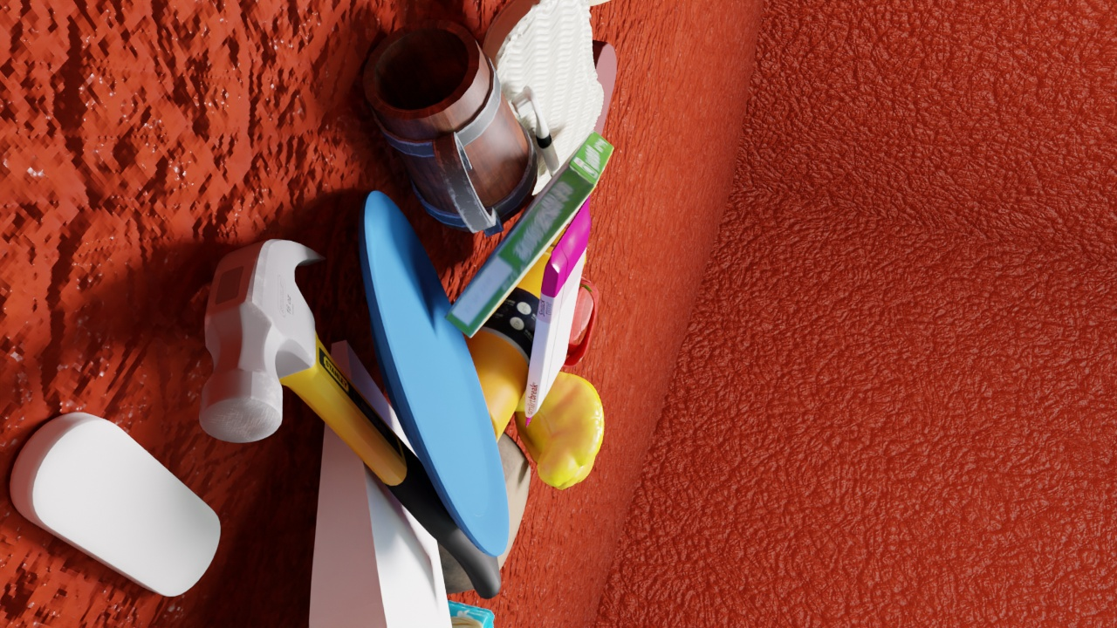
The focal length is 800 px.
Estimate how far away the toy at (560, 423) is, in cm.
81.4
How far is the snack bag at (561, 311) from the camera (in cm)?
60.6
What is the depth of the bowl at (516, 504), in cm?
72.9
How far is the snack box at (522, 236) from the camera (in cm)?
57.3
